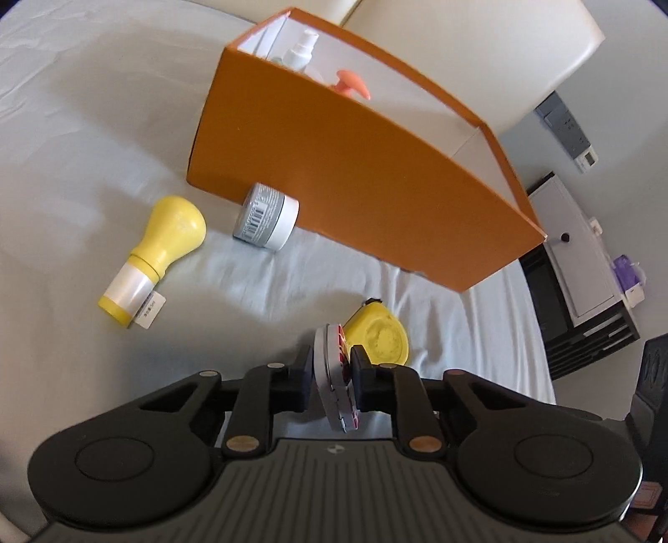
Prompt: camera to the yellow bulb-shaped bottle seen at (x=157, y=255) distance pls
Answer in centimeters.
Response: 16 centimeters.

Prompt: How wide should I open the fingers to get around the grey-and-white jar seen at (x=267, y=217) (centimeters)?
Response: 4 centimeters.

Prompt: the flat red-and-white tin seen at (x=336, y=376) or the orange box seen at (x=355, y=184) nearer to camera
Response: The flat red-and-white tin.

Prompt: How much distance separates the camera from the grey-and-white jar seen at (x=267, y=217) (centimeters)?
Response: 20 centimeters.

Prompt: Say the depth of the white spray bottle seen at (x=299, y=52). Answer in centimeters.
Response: 21 centimeters.

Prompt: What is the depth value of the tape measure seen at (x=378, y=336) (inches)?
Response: 8 inches.

